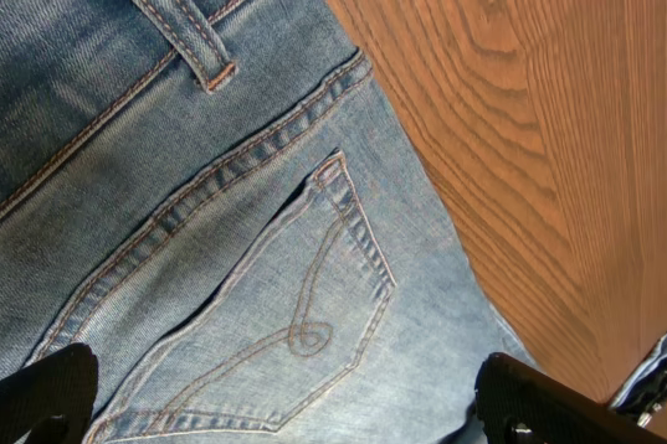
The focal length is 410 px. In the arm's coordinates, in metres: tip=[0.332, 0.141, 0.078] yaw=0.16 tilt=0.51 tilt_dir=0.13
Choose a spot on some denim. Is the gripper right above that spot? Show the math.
Denim: at (168, 208)
Where the gripper would land: (183, 226)
Error right in the image ≈ -0.005 m
Error up in the image ≈ 0.008 m
Image right, in the arm's axes = (cos(yaw), sin(yaw)) = (cos(0.16), sin(0.16)) = (0.987, 0.159)
Image up, in the arm's axes = (-sin(yaw), cos(yaw)) = (-0.159, 0.987)
Move = error right · image right + error up · image up = -0.005 · (0.987, 0.159) + 0.008 · (-0.159, 0.987) = (-0.006, 0.007) m
Target = tip + move = (0.332, 0.141) + (-0.006, 0.007) = (0.326, 0.148) m
Distance to move = √((-0.006)² + 0.007²) = 0.009 m
Lined up (within 0.02 m)? 0.009 < 0.02, so yes
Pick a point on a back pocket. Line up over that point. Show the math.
Back pocket: at (272, 342)
Where the gripper would land: (183, 226)
Error right in the image ≈ 0.038 m
Error up in the image ≈ -0.077 m
Image right, in the arm's axes = (cos(yaw), sin(yaw)) = (cos(0.16), sin(0.16)) = (0.987, 0.159)
Image up, in the arm's axes = (-sin(yaw), cos(yaw)) = (-0.159, 0.987)
Move = error right · image right + error up · image up = 0.038 · (0.987, 0.159) + (-0.077) · (-0.159, 0.987) = (0.050, -0.070) m
Target = tip + move = (0.332, 0.141) + (0.050, -0.070) = (0.382, 0.071) m
Distance to move = √(0.050² + (-0.070)²) = 0.086 m
Lined up already (within 0.02 m)? 0.086 ≥ 0.02, so no
